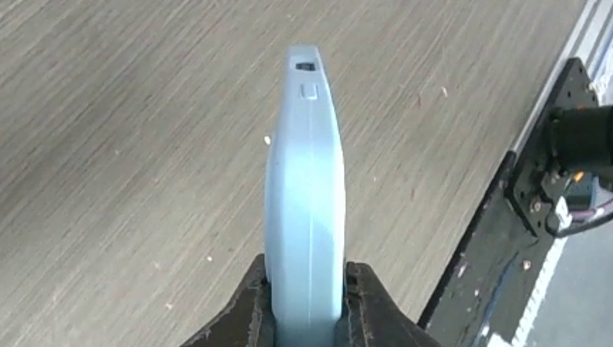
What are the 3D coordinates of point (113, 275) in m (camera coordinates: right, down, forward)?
(-0.097, 0.051, 0.311)

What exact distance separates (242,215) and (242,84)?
78 mm

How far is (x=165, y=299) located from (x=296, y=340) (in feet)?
0.785

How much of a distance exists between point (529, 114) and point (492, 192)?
103 mm

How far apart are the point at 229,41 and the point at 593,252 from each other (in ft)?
1.615

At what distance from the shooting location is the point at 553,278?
597 millimetres

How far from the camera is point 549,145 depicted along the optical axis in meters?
0.586

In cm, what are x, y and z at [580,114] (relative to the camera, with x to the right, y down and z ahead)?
(25.9, -5.5, 57.2)

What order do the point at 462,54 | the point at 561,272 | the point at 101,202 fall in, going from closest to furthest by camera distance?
1. the point at 101,202
2. the point at 462,54
3. the point at 561,272

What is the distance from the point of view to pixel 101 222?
0.309 m

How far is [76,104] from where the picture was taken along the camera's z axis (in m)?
0.304

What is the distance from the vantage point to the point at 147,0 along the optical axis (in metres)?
0.332

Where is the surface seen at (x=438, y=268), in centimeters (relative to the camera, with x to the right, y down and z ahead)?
(10.5, 7.5, 48.3)

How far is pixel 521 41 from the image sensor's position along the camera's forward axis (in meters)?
0.581

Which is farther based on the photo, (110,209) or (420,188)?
(420,188)

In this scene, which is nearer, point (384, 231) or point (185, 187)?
point (185, 187)

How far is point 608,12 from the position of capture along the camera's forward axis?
710mm

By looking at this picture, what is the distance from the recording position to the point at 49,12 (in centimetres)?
29.8

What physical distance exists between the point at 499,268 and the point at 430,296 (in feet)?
0.321

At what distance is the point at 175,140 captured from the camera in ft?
1.110

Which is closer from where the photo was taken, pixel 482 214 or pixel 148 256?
pixel 148 256

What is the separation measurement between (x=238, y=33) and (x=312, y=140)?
273 millimetres

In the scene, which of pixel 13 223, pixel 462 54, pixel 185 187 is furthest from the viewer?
pixel 462 54
